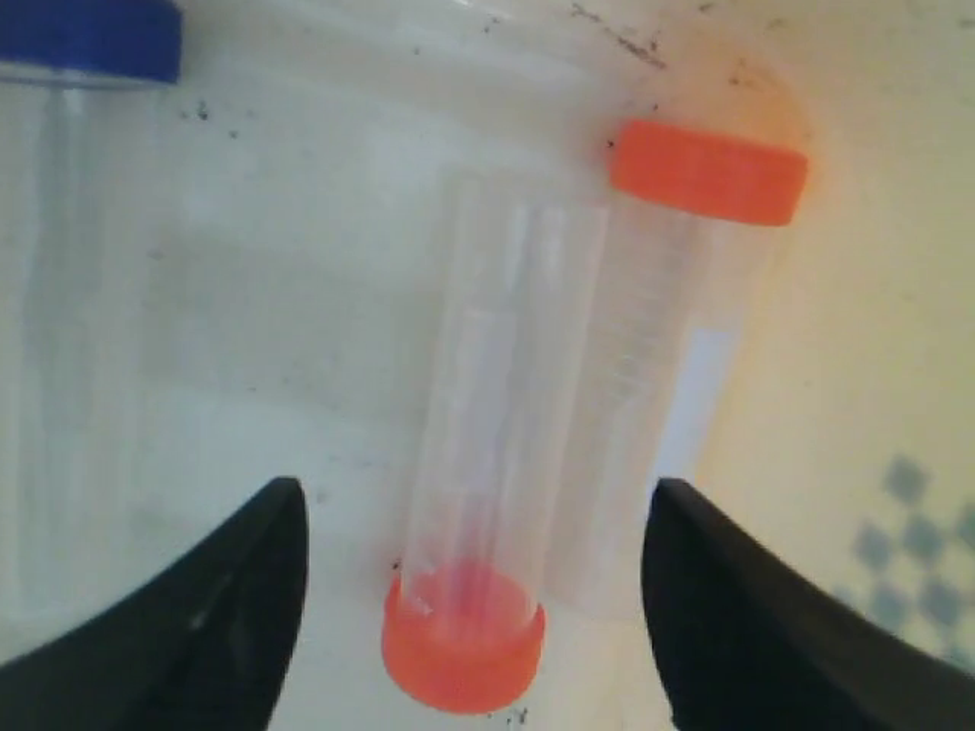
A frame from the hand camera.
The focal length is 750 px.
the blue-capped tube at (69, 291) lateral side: Left
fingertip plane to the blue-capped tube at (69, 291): 3.6cm
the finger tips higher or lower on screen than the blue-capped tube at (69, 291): Lower
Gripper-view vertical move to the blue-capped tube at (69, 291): Up
